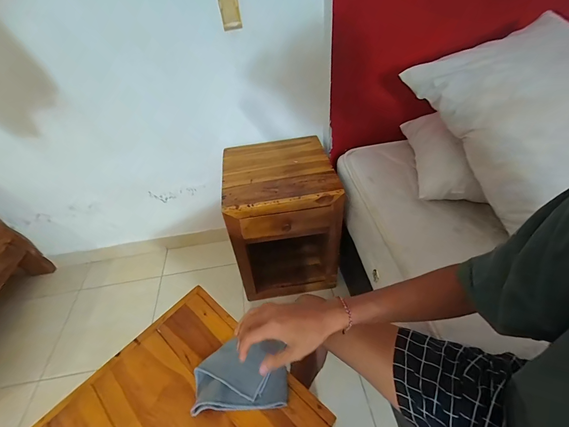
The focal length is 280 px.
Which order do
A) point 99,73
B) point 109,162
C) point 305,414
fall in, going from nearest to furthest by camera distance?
point 305,414 → point 99,73 → point 109,162

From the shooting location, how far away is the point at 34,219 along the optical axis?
1327mm

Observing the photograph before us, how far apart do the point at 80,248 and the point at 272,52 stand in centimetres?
135.6

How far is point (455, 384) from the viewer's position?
477 mm

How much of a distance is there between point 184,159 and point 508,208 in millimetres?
1188

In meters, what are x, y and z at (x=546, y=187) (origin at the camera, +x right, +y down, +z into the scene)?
(0.543, -0.053, 0.574)

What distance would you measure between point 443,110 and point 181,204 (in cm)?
114.7

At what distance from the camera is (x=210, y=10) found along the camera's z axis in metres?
0.906

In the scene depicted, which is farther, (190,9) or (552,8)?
(190,9)

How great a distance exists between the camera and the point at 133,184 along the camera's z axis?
1.268m

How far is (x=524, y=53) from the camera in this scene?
602mm

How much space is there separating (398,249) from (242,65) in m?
0.836

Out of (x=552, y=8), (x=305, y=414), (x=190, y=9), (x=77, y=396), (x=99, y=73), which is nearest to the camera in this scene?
(x=305, y=414)

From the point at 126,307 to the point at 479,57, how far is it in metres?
1.628

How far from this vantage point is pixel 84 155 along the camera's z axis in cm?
116.2

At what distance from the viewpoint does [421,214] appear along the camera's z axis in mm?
779

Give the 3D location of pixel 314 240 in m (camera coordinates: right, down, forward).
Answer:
(0.142, 0.127, 1.322)

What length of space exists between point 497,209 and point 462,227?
3.54 inches

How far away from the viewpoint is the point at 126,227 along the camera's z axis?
140.9 centimetres

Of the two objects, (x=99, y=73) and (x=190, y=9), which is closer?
(x=190, y=9)

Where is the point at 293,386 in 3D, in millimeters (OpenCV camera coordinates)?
(14, 278, 447)

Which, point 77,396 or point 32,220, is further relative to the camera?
point 32,220

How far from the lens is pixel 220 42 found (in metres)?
0.966
